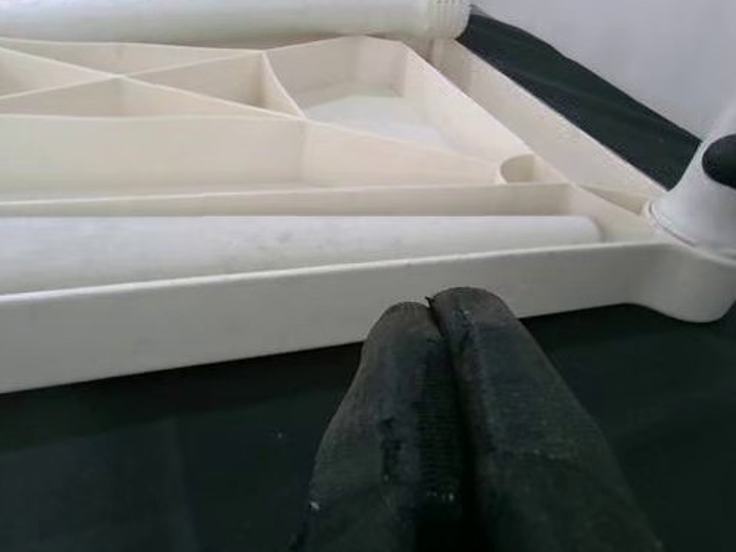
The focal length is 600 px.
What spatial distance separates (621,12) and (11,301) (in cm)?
62.2

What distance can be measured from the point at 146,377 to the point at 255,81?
8.65 inches

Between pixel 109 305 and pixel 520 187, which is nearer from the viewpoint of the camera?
pixel 109 305

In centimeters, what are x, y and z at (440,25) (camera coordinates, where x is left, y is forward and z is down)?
(-5.3, 43.3, -18.2)

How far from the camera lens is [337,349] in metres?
0.211

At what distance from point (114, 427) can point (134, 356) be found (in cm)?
2.2

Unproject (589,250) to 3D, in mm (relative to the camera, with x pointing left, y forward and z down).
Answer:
(-85, 226, -9)

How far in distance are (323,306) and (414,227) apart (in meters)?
0.050

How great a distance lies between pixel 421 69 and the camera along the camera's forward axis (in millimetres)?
418

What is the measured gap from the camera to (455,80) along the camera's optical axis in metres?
0.443

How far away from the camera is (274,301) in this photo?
18.6 cm

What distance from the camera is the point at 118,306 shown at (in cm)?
17.2

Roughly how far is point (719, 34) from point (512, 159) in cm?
35.0

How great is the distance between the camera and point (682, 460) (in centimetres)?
20.7

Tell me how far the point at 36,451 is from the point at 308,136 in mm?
166

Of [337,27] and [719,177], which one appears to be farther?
[337,27]

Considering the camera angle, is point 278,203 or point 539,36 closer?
point 278,203

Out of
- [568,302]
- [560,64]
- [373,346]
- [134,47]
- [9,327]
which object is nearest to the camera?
[373,346]

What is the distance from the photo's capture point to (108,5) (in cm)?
36.2

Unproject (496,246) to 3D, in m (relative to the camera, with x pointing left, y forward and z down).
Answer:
(-0.051, 0.235, -0.011)

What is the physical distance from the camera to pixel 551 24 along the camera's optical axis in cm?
68.5

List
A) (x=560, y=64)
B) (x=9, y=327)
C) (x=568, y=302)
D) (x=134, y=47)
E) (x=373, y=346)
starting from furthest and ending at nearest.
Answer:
(x=560, y=64), (x=134, y=47), (x=568, y=302), (x=9, y=327), (x=373, y=346)

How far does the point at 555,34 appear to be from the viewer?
0.679 meters
